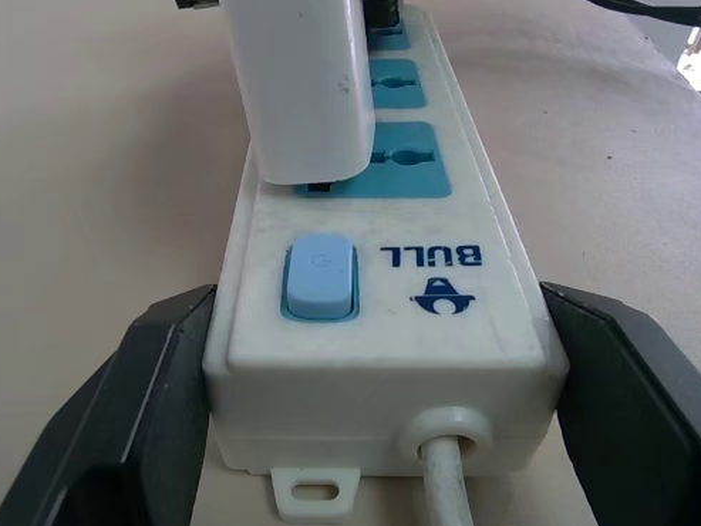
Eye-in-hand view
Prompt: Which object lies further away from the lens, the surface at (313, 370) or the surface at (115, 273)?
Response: Probably the surface at (115, 273).

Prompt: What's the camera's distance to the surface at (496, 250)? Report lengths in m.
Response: 0.102 m from the camera.

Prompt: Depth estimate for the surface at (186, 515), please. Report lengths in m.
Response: Roughly 0.076 m from the viewpoint.

